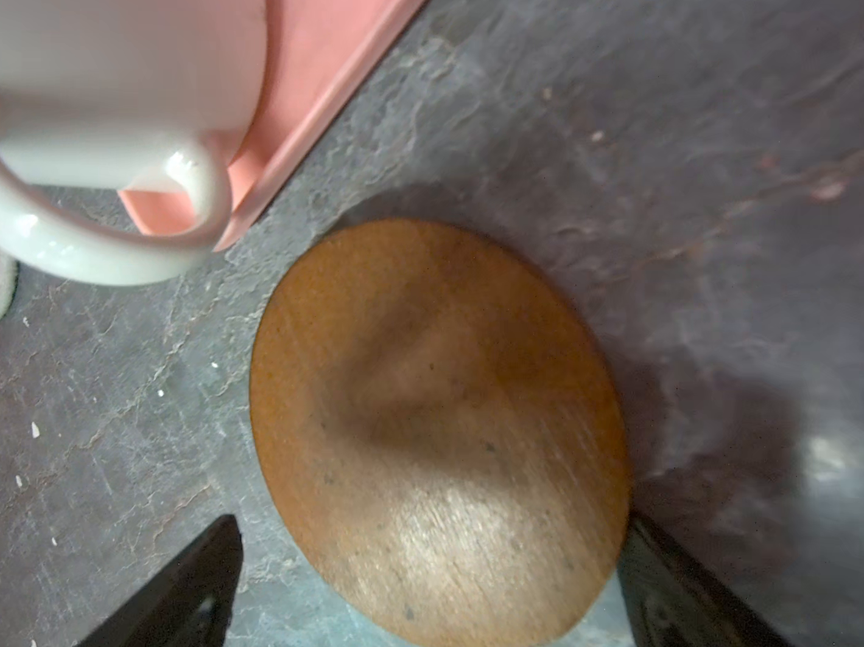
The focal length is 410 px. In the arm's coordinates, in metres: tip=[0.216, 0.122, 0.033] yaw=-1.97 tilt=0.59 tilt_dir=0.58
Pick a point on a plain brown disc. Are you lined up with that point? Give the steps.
Plain brown disc: pixel (440, 430)
Where the gripper would land: (437, 516)
Offset right in the image ≈ 0.000 m
Offset up in the image ≈ 0.022 m
Image right, in the arm's axes = (cos(yaw), sin(yaw)) = (cos(-1.97), sin(-1.97)) = (-0.389, -0.921)
Image up, in the arm's axes = (-sin(yaw), cos(yaw)) = (0.921, -0.389)
Move = offset right · image right + offset up · image up = 0.000 · (-0.389, -0.921) + 0.022 · (0.921, -0.389) = (0.020, -0.009) m
Goal = tip + move = (0.216, 0.122) + (0.020, -0.009) = (0.236, 0.113) m
Length of the move = √(0.020² + (-0.009)²) = 0.022 m
Lined up (within 0.02 m)? 0.022 ≥ 0.02, so no
